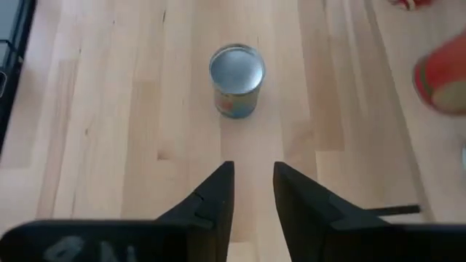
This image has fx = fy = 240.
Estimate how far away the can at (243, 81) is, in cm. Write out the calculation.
Physical size ≈ 5.9 cm
Edge pixels: (212, 81), (262, 81)
Size in pixels = 262 − 212 = 50 px
Distance from the camera = focal length × physical size ÷ size in pixels = 240 × 5.9 ÷ 50 = 28.3 cm
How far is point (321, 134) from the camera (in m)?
0.361
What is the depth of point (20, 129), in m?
0.359
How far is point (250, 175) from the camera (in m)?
0.345
